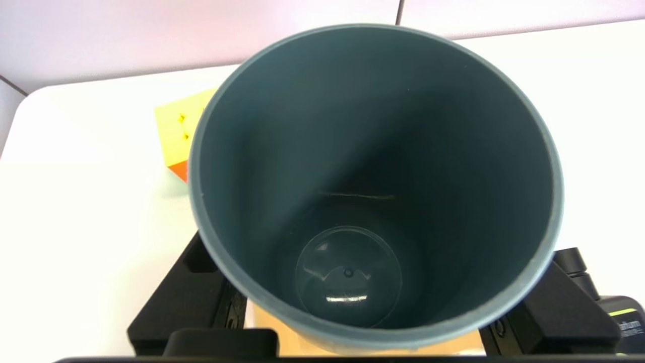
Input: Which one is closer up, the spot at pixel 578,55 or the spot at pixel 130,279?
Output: the spot at pixel 130,279
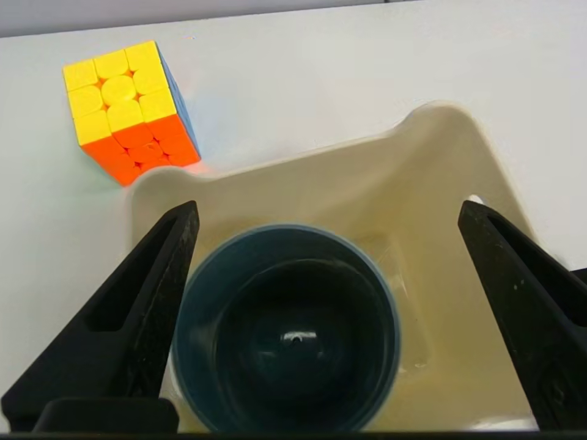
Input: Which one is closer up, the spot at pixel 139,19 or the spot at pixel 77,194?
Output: the spot at pixel 77,194
